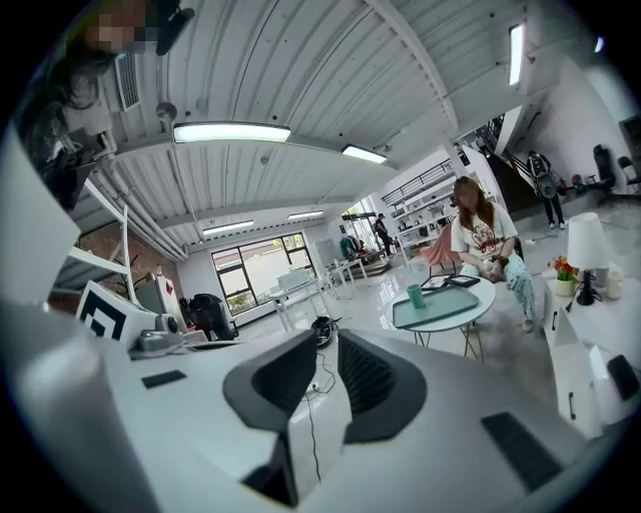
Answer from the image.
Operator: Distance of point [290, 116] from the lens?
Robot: 1518 millimeters
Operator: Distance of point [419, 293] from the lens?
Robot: 567 millimeters
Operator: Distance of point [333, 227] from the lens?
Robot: 5564 millimeters
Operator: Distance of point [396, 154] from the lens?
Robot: 3162 millimeters
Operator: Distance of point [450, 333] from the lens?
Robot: 1133 millimeters
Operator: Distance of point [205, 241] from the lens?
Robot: 4055 millimeters
